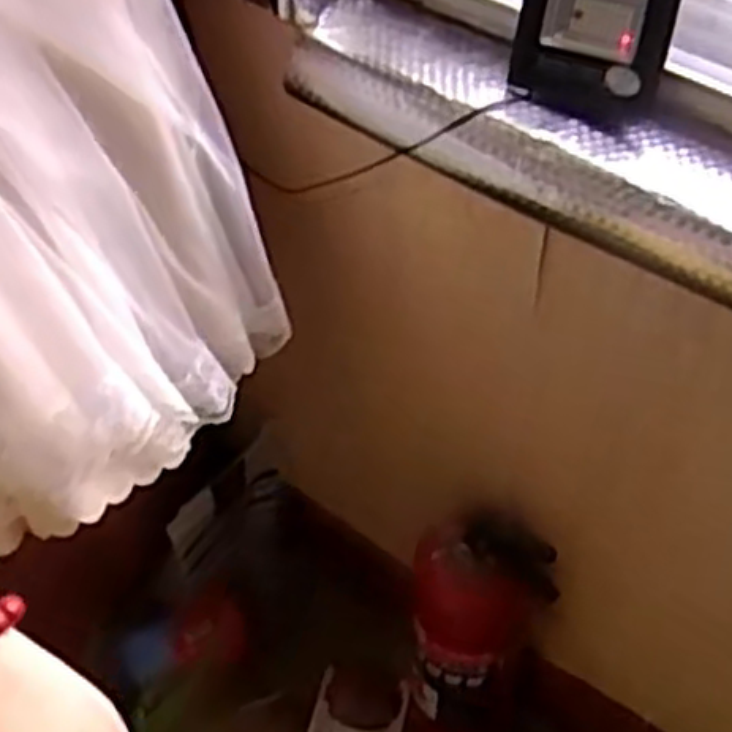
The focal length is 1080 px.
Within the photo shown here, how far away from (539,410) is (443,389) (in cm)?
10.9

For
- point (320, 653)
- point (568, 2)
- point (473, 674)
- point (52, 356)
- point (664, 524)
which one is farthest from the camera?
point (320, 653)

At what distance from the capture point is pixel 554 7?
0.85m

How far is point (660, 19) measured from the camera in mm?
797

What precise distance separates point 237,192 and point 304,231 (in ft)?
0.51

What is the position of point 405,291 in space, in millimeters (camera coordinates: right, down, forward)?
(39, -73, 1052)

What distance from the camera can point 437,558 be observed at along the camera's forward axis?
1.13m

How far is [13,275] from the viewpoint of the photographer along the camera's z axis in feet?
2.48

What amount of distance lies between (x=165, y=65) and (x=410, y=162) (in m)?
0.22

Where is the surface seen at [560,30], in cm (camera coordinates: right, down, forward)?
(15.7, -27.0, 84.8)

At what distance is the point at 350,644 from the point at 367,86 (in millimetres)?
800

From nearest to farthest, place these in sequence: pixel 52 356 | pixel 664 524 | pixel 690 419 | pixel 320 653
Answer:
pixel 52 356 → pixel 690 419 → pixel 664 524 → pixel 320 653

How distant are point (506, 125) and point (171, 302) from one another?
0.30 metres

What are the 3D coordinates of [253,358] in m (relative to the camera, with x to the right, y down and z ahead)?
(-0.101, -0.008, 0.984)

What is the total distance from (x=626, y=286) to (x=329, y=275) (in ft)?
1.12

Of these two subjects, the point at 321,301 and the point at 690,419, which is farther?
the point at 321,301

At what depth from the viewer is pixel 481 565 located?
1114 millimetres

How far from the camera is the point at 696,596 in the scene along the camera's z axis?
1126 mm

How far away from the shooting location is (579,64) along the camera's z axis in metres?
0.86

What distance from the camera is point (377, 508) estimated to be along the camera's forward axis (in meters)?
1.32

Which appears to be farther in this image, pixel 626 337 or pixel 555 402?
pixel 555 402

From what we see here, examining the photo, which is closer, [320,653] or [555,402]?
[555,402]

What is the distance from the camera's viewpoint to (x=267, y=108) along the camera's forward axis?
1003mm
